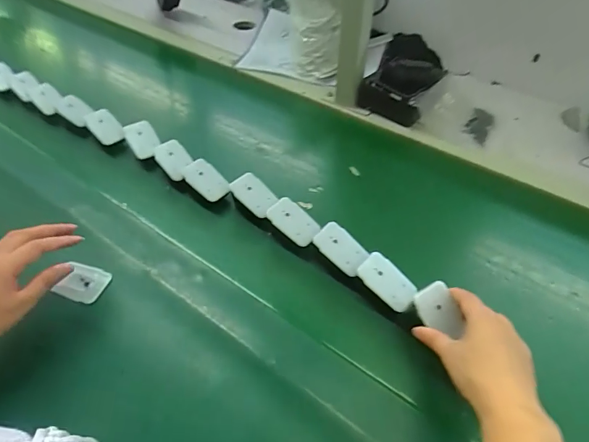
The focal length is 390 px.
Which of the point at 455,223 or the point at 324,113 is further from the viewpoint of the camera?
the point at 324,113

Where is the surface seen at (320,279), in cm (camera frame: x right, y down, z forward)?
(3.2, 7.3, 48.8)

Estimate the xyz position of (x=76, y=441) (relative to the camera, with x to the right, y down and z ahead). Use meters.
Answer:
(-0.151, 0.152, 0.268)

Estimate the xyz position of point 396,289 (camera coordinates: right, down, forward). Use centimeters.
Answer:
(11.6, 7.8, 44.1)

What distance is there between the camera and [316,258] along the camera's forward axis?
48.6 centimetres

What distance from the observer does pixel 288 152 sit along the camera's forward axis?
649 millimetres

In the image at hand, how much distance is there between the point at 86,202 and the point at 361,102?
18.51 inches

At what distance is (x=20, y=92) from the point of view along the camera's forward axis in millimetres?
651

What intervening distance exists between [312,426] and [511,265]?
31.3cm

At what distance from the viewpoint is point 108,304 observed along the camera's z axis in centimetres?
44.3

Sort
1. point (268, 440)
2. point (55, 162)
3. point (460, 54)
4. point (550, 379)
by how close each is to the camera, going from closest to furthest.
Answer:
point (268, 440) → point (550, 379) → point (55, 162) → point (460, 54)

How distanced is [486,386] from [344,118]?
19.64 inches

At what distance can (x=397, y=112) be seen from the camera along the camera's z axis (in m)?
0.652

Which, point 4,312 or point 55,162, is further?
point 55,162

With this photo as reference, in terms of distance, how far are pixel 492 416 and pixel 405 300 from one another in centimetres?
16.6

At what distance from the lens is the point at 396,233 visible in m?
0.670

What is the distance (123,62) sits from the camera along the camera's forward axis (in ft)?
2.753

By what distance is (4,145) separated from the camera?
2.074ft

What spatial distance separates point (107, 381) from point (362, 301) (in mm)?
287

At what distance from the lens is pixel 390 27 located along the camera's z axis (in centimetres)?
76.2

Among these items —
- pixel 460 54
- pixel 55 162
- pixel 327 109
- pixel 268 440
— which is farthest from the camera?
pixel 460 54

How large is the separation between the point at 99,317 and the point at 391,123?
1.748 feet
